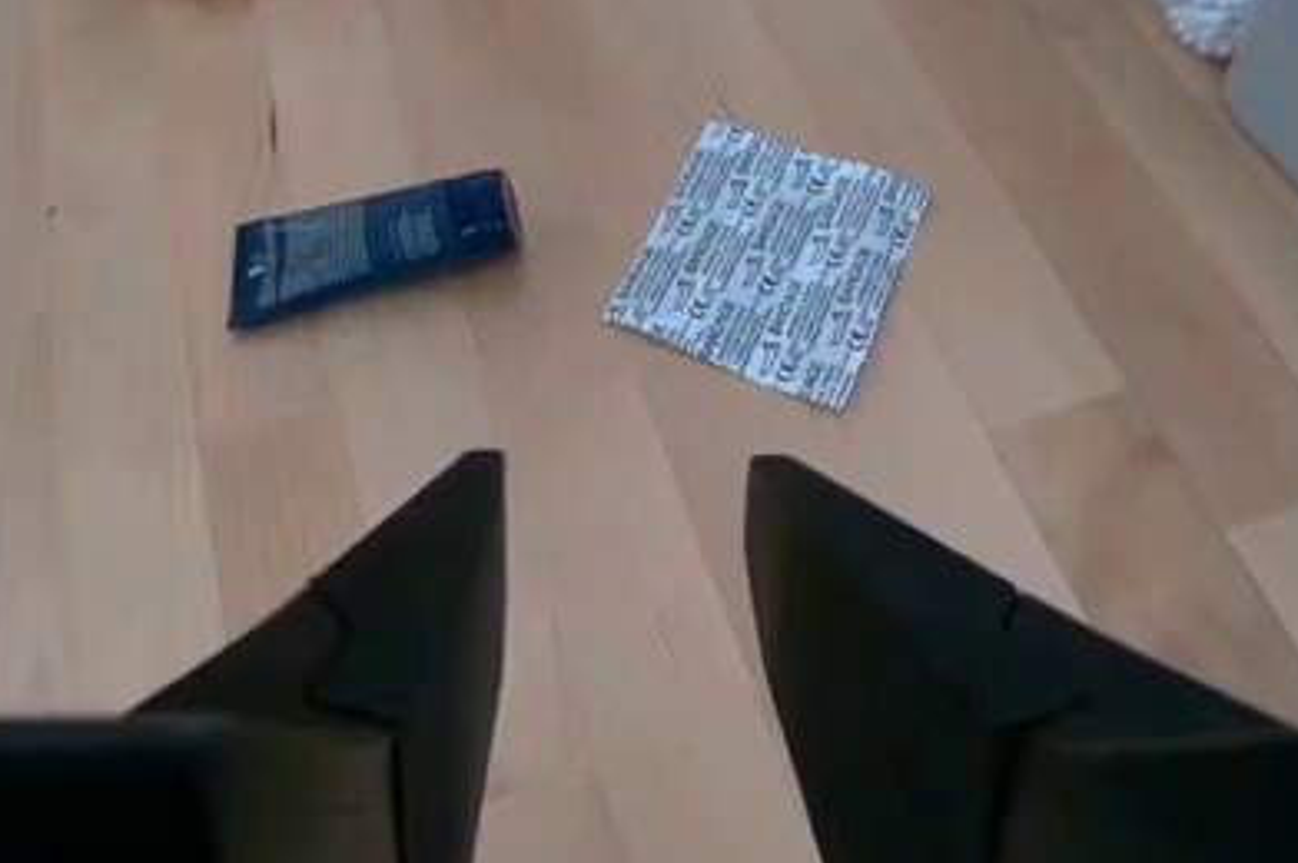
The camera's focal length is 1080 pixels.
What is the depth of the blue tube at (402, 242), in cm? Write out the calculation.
Actual size ≈ 10.2 cm
Edge pixels: (233, 279), (516, 218)
Size in the image = √((516 − 233)² + (279 − 218)²) = 289 px
Distance = focal length × actual size / size in the image = 1080 × 10.2 / 289 = 38.1 cm
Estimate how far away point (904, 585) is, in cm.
7.6
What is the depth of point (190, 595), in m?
0.323
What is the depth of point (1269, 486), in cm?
30.6
